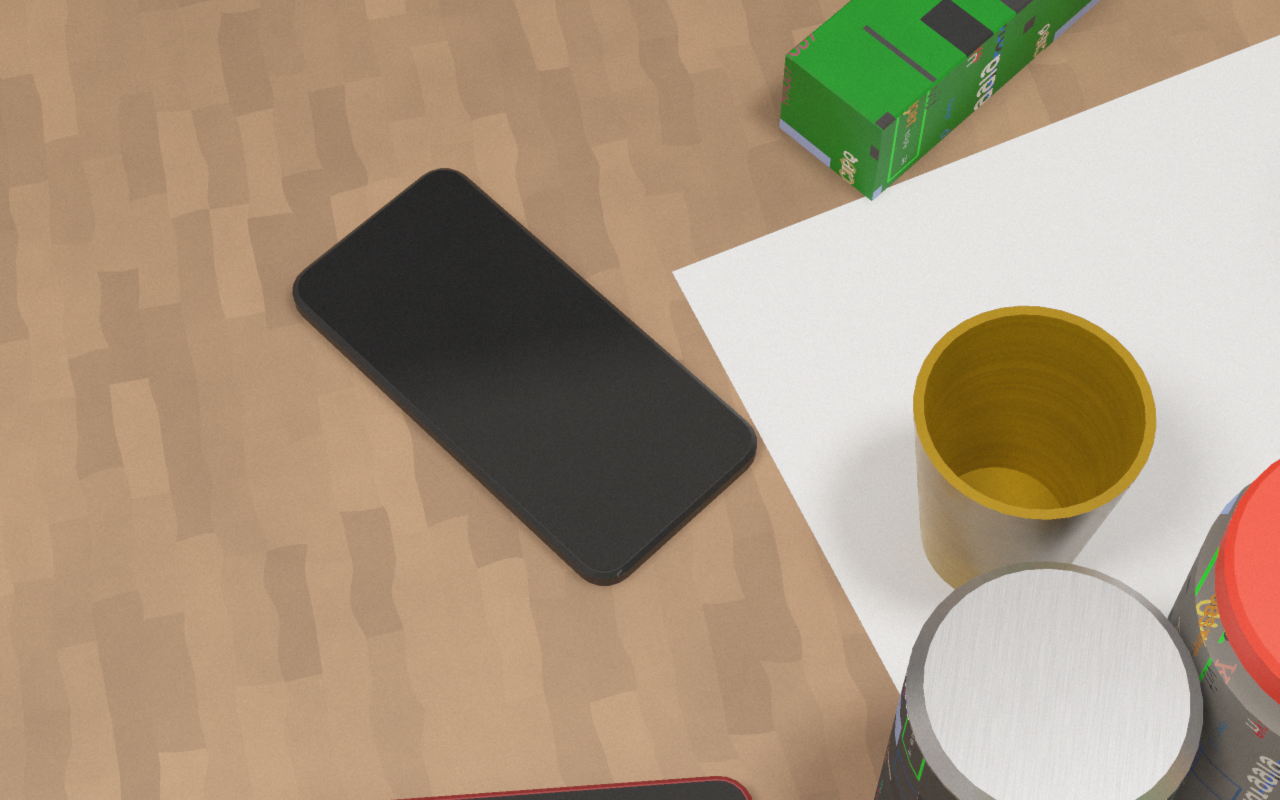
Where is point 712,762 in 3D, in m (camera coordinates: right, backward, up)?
(0.021, -0.703, -0.106)

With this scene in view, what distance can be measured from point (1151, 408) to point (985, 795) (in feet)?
0.455

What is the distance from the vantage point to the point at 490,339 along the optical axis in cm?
76.2

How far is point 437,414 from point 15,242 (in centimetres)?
15.8

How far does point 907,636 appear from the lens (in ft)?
2.367

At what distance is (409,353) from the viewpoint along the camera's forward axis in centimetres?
75.9

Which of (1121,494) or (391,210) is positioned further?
(391,210)

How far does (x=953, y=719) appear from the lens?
1.942 ft

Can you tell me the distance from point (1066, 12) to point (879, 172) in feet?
0.311

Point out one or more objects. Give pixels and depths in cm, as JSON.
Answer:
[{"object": "cup", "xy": [1024, 438], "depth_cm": 73.0}]

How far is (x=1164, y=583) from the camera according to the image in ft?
2.394

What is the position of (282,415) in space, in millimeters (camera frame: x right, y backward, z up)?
(-113, -758, -5)

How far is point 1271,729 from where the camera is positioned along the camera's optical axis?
587mm

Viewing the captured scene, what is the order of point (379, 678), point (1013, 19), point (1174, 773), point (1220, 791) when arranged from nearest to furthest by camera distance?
1. point (1174, 773)
2. point (1220, 791)
3. point (379, 678)
4. point (1013, 19)

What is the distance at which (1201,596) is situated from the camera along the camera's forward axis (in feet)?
1.977

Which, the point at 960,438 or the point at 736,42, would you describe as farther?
the point at 736,42

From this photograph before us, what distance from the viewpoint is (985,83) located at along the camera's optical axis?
0.802m

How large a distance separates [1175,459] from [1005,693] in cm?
18.1
